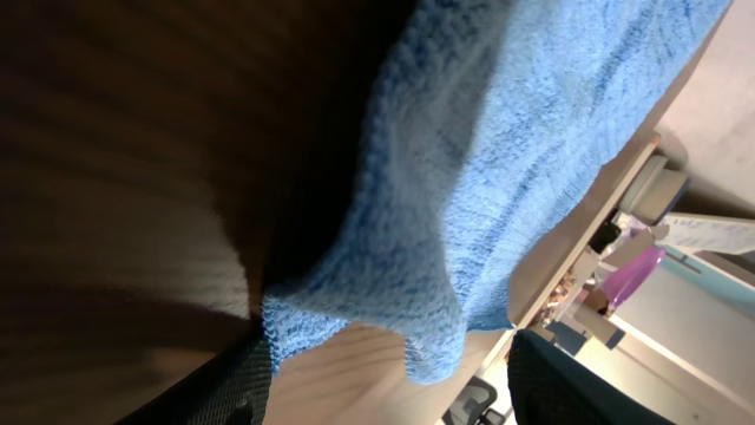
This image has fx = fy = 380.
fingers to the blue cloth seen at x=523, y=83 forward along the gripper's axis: 56 millimeters
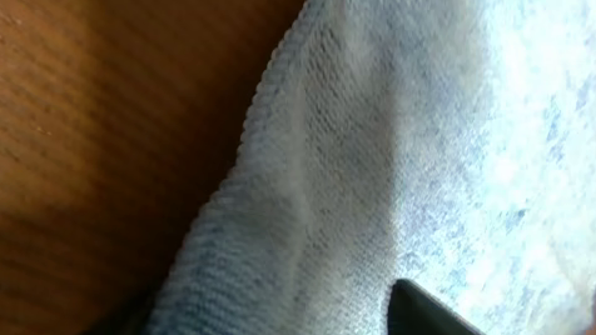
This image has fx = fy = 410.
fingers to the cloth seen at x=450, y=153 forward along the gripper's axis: 61 millimeters
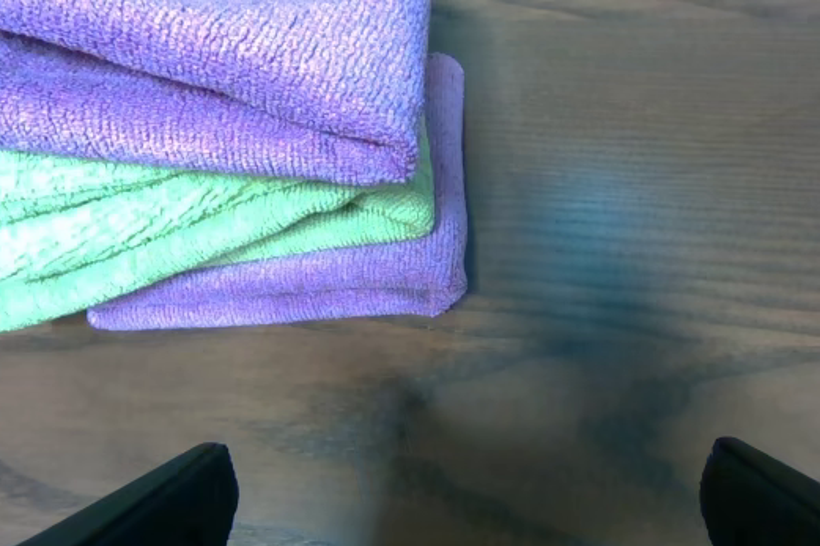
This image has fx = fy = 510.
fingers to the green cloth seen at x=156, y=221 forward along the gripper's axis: 74 millimeters
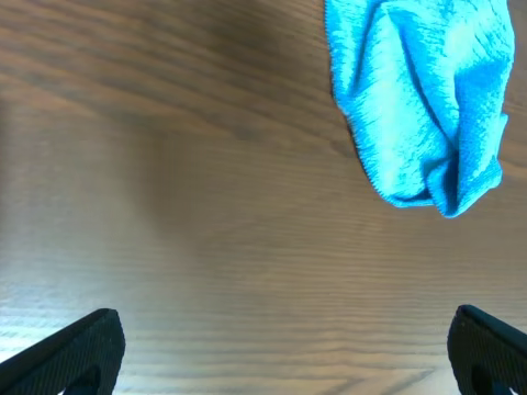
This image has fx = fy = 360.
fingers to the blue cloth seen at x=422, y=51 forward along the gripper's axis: 253 millimeters
